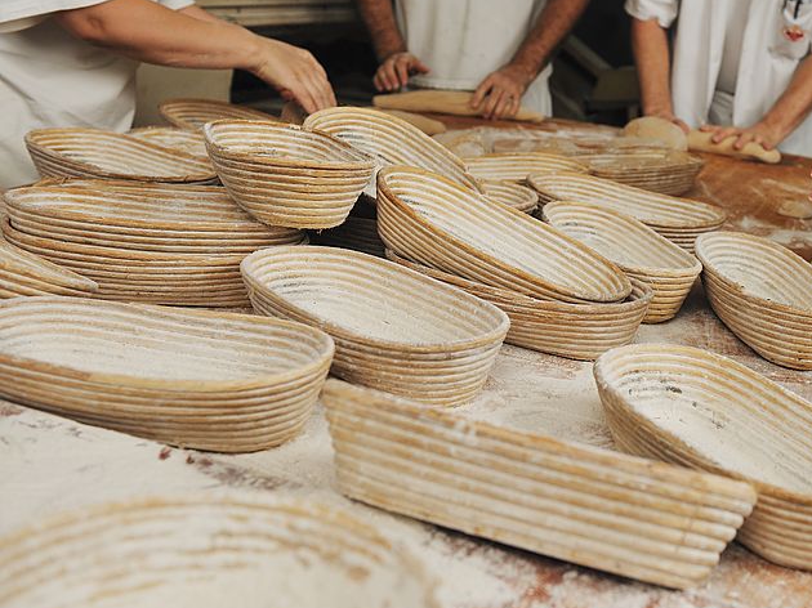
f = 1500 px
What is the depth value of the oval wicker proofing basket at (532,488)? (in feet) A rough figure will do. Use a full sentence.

The oval wicker proofing basket at (532,488) has a depth from the camera of 4 ft.

